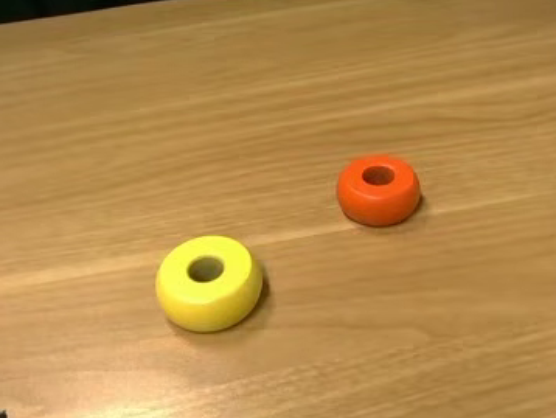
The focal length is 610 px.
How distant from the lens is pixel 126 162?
384 mm

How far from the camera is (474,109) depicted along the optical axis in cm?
39.3

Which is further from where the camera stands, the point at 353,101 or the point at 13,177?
the point at 353,101

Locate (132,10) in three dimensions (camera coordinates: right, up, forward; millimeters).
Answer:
(-135, 185, 574)

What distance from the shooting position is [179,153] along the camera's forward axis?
0.386m

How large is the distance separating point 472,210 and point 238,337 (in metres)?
0.142

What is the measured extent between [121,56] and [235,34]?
9.4cm

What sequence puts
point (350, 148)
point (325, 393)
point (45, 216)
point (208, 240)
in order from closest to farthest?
1. point (325, 393)
2. point (208, 240)
3. point (45, 216)
4. point (350, 148)

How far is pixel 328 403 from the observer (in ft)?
0.786

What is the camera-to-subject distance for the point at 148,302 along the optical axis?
11.43 inches

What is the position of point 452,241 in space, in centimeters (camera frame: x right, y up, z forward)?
(8.8, -1.6, 30.2)

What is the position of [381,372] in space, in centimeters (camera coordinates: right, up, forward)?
(4.3, -6.7, 24.8)

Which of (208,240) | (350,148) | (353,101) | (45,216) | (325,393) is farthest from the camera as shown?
(353,101)

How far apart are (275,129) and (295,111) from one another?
2.5 cm

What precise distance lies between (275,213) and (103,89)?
203 mm

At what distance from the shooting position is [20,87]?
1.554 ft

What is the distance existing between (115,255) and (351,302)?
126 millimetres

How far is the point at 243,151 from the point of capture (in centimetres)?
38.1

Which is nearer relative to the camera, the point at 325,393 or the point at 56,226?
the point at 325,393

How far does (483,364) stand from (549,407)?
29mm

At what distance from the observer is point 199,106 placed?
0.427m

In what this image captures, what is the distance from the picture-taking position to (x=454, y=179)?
34.0 cm

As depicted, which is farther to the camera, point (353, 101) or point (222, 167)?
point (353, 101)
